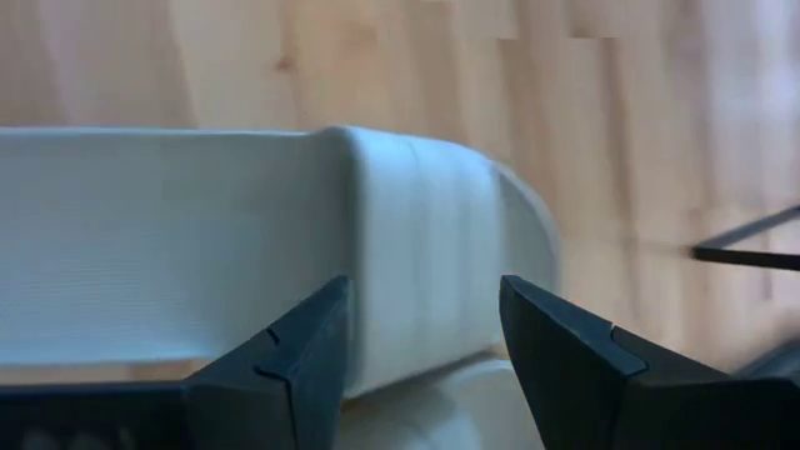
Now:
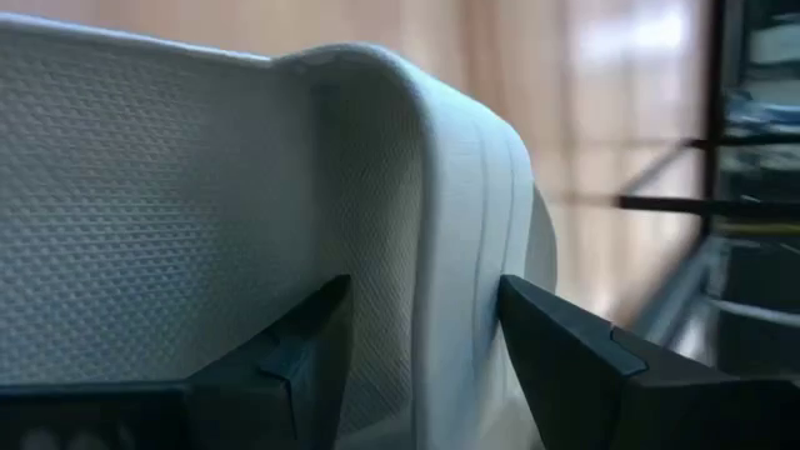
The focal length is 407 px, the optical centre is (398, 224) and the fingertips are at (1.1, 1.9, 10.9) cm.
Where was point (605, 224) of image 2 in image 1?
[678, 272]
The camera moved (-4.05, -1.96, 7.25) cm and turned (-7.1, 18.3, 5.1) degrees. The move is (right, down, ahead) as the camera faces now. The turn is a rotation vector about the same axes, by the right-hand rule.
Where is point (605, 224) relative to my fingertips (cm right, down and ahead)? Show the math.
Match in image 1: (678, 272)
Lens distortion: small
Corrected for the turn = (678, 272) rotated by (7.1, -18.3, -5.1) degrees = (516, 202)
Shift in x = 516 - 605 = -89 px
Pixels from centre = 516 - 398 = 118 px
Depth = (focal length * move right - pixels from centre * move ahead) / shift = (407 * (-4.05) - 118 * 7.25) / (-89) = (-1648.35 - 855.5) / (-89) = -2503.85 / (-89) = 28.1 cm
Right of the camera ~ 14.4 cm
Down from the camera ~ 0.0 cm
From the fingertips = (right, down, depth) - fingertips = (14.4, 0.0, 28.1) - (1.1, 1.9, 10.9) = (13.3, -1.9, 17.2) cm
Would closing now pinch that exact spot? no
